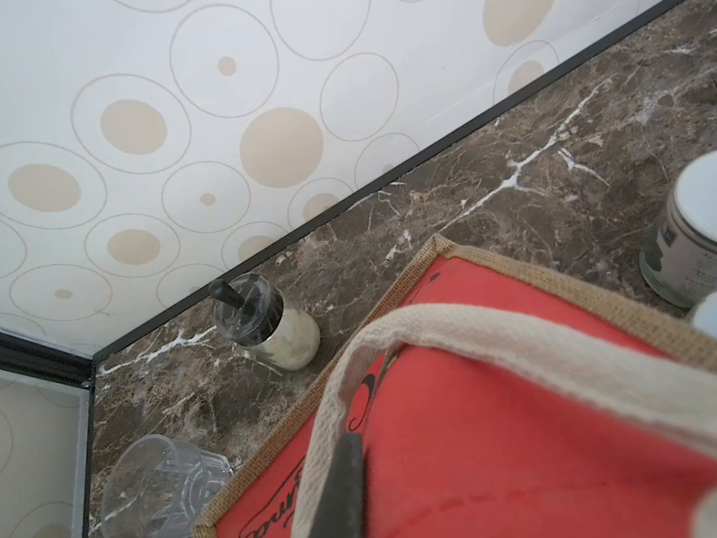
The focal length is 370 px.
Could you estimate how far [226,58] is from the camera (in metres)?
0.360

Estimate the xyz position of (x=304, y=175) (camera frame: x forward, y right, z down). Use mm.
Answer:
(494, -73, -119)

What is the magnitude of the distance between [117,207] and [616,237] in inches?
21.35

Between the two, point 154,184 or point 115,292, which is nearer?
point 154,184

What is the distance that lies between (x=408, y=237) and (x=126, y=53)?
0.330 m

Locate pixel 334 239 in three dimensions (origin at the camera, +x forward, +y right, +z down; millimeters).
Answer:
(488, -31, -38)

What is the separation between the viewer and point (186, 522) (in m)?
0.350

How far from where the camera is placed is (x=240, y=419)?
42.4 centimetres

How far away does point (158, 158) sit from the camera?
0.407 meters

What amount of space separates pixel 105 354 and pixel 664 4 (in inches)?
36.61

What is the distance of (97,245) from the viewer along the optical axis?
0.454 metres

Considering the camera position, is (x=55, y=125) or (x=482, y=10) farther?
(x=482, y=10)

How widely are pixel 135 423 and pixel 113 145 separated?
1.035 feet

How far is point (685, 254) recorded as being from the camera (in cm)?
27.4

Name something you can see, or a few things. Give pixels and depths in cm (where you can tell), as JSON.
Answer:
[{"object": "shaker", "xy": [263, 317], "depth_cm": 33.7}, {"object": "rope handle", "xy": [467, 332]}]

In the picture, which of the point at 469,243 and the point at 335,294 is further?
the point at 335,294

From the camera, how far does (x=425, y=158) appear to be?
51.6 cm

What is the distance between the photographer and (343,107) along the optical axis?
0.445m
